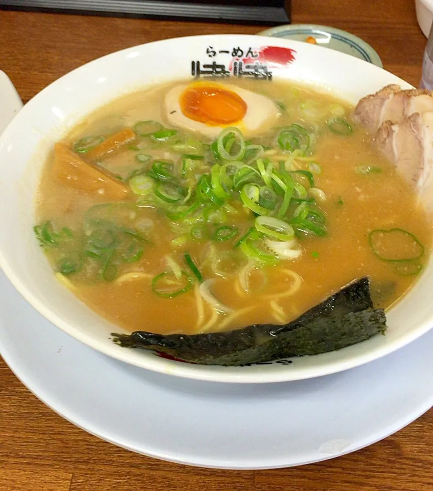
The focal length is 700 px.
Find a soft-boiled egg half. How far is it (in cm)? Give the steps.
Location: (219, 108)
Edges: (165, 103), (279, 114)
Apparent size = √((279 - 165)² + (114 - 103)²) = 115 px
Physical size ≈ 6.3 cm
Distance = focal length × physical size / apparent size = 700 × 6.3 / 115 = 38.3 cm
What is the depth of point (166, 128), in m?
0.374
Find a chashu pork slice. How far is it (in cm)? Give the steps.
Location: (374, 107)
Edges: (360, 123), (394, 85)
Apparent size = √((394 - 360)² + (123 - 85)²) = 51 px
Physical size ≈ 2.7 cm
Distance = focal length × physical size / apparent size = 700 × 2.7 / 51 = 37.1 cm
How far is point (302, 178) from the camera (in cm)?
34.3
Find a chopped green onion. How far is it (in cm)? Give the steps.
Location: (395, 245)
Edges: (368, 239), (423, 251)
Apparent size = √((423 - 368)² + (251 - 239)²) = 56 px
Physical size ≈ 2.6 cm
Distance = focal length × physical size / apparent size = 700 × 2.6 / 56 = 32.5 cm
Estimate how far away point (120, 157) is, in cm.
35.4
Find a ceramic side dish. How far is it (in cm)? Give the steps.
Location: (327, 39)
Edges: (260, 31), (378, 54)
Apparent size = √((378 - 260)² + (54 - 31)²) = 120 px
Physical size ≈ 7.8 cm
Distance = focal length × physical size / apparent size = 700 × 7.8 / 120 = 45.5 cm
